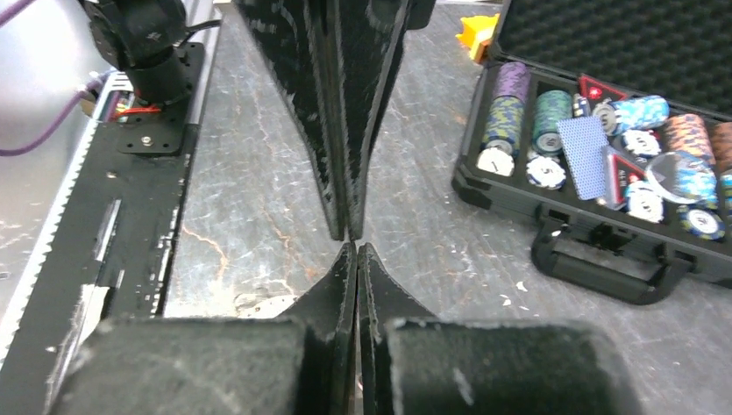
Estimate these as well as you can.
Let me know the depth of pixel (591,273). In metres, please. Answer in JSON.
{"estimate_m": 0.377}
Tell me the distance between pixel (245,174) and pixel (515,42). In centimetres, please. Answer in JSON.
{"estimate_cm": 39.0}
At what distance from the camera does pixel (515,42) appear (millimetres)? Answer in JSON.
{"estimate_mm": 504}
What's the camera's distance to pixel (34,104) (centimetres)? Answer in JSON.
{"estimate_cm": 45.9}
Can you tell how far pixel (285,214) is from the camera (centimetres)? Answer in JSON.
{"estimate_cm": 40.9}
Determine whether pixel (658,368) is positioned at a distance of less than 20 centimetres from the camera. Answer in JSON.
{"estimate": false}
